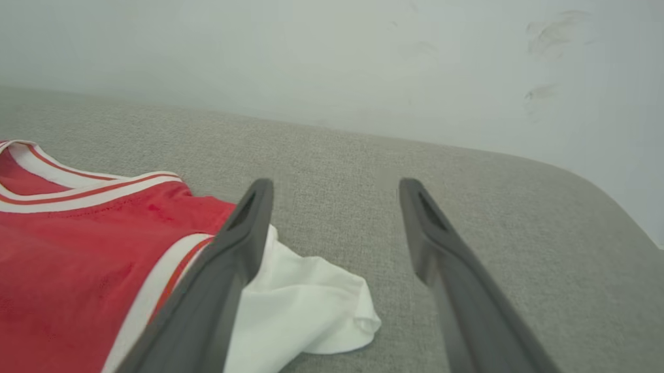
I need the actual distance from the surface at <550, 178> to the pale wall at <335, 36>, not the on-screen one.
0.354 m

